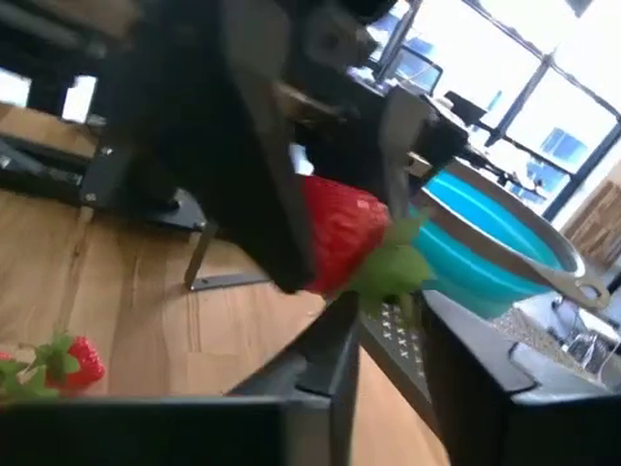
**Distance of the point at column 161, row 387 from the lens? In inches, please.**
I'd estimate 12.7 in.

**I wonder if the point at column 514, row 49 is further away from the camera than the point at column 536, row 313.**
yes

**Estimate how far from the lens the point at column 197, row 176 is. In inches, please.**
Depth: 4.6 in.

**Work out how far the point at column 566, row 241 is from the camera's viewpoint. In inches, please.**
Estimated at 13.8 in.

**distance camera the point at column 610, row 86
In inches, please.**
It's about 150.9 in away.

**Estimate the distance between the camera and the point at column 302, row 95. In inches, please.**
Somewhere near 6.1 in.

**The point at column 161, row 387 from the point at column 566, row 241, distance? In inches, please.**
Somewhere around 14.0 in.

